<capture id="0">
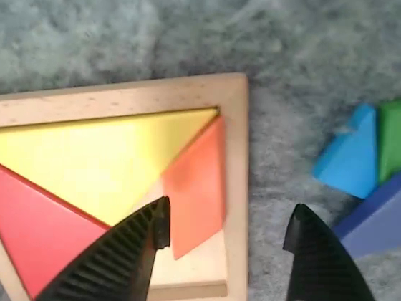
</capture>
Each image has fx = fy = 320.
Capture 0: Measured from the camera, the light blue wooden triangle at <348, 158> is 0.133 meters away.
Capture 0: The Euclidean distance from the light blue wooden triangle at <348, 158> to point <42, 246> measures 0.141 meters.
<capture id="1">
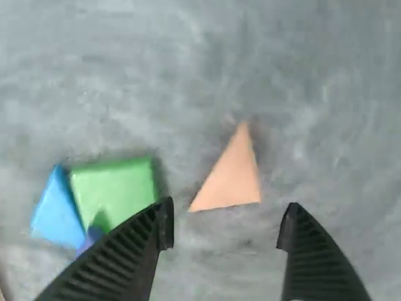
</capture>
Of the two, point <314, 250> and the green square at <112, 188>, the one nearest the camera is point <314, 250>.
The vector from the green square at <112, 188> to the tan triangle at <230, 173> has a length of 0.055 meters.
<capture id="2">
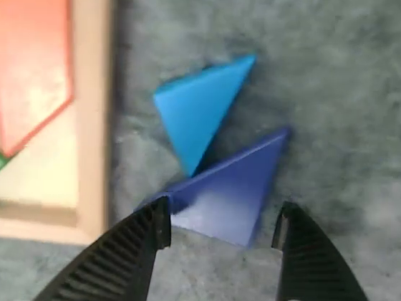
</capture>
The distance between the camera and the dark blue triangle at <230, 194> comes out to 0.126 meters.
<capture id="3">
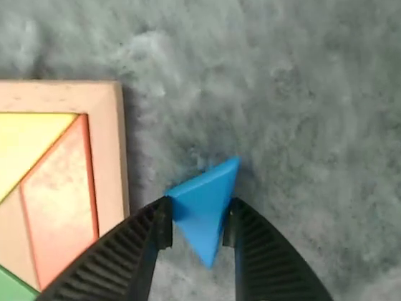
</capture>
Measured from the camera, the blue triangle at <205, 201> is 0.116 meters away.
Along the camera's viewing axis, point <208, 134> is 0.117 meters out.
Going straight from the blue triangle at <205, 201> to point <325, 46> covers 0.066 meters.
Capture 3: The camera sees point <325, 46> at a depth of 0.107 meters.
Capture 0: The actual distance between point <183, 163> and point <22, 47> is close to 0.072 meters.
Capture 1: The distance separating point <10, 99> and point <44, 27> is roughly 0.035 meters.
